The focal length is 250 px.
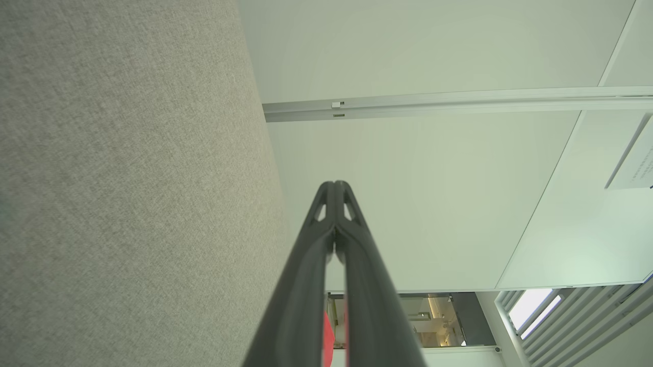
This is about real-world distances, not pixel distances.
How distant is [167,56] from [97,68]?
2.46 inches

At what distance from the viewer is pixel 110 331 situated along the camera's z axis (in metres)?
0.146

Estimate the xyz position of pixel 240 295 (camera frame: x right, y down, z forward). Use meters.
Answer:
(-0.105, 0.147, 0.300)

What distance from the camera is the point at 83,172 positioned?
0.431ft

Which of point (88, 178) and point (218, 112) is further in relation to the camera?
point (218, 112)

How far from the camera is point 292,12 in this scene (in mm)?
608

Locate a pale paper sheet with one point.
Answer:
(637,165)

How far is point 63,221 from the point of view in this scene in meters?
0.122

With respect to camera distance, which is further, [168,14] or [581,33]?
[581,33]

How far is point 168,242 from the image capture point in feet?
0.628

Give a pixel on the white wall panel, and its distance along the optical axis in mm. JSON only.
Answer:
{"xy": [419, 204], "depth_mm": 949}

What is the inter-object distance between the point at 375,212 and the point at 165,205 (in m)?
0.869

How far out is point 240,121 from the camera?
12.31 inches

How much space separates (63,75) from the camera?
0.393 ft

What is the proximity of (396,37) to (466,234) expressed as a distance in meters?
0.826

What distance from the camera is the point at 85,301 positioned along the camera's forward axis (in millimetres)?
132

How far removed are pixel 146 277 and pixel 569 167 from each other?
45.76 inches

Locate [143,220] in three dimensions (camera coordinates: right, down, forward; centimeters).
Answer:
(-12.7, 3.2, 16.9)

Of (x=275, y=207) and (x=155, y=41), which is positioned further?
(x=275, y=207)
